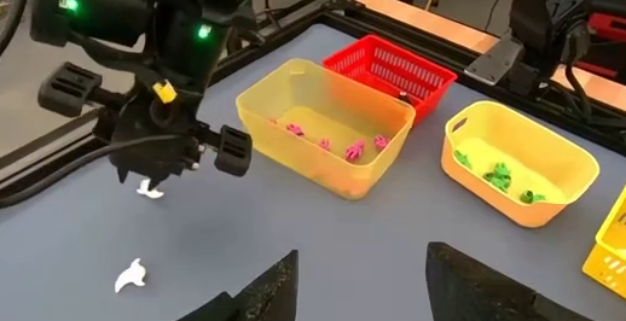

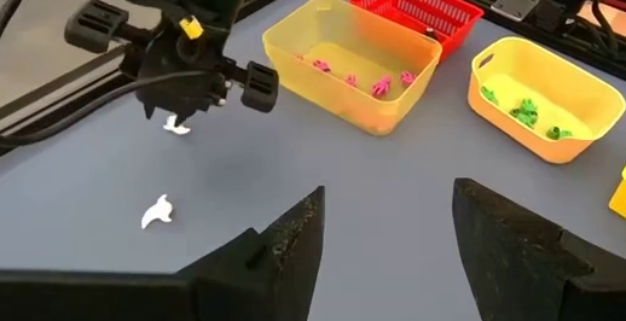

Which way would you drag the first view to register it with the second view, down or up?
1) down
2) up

2) up

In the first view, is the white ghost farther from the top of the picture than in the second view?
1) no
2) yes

2) yes

